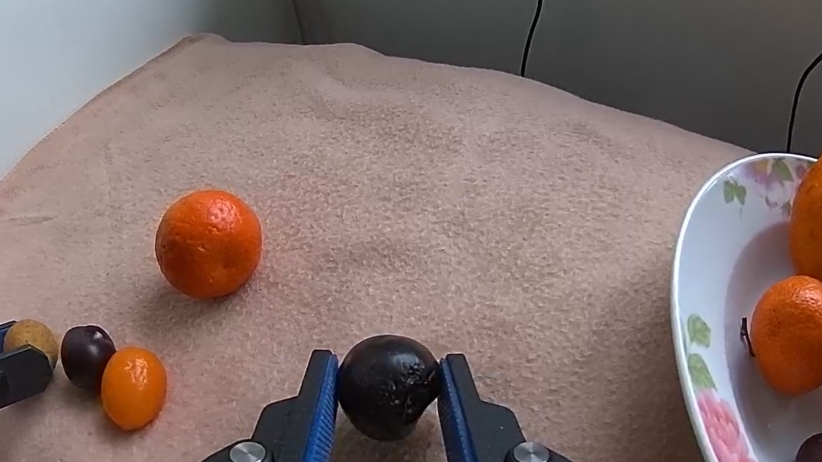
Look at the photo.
(1) After a quarter turn to the right, which edge would the flowered plate at x=724, y=376 be closer to, the top or bottom?
a: bottom
b: top
Solution: a
(2) If this photo were cut into a left photo and a right photo, which one, left or right, would the flowered plate at x=724, y=376 mostly fit into?
a: left
b: right
Solution: b
